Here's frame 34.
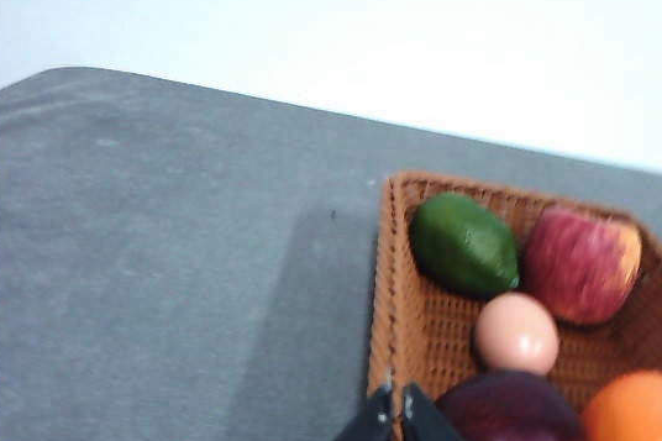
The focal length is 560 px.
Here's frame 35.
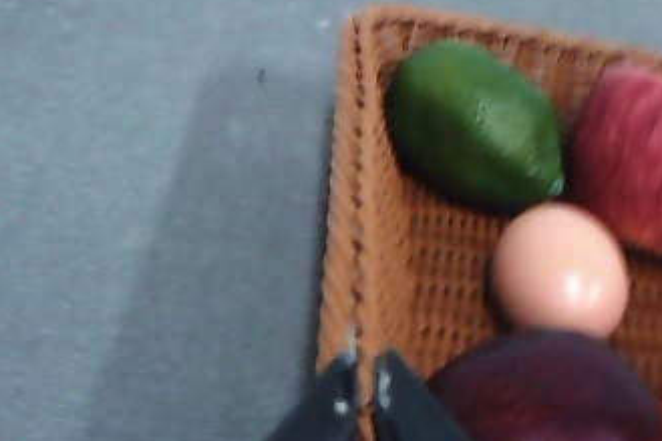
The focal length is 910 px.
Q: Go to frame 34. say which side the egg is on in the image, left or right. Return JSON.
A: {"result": "right"}
